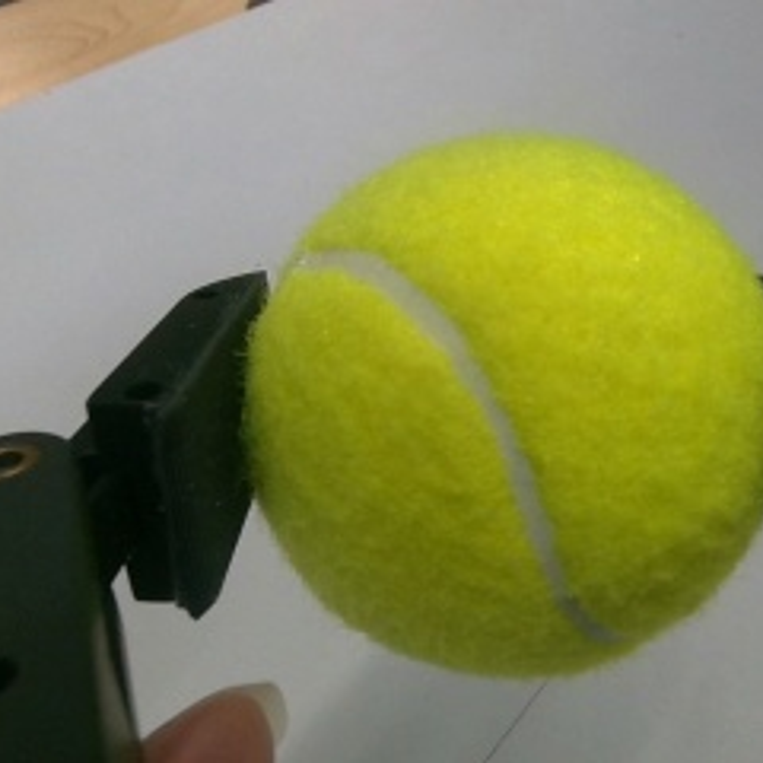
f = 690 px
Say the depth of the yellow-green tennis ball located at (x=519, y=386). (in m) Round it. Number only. 0.07
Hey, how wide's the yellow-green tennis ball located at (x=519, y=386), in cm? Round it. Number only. 6
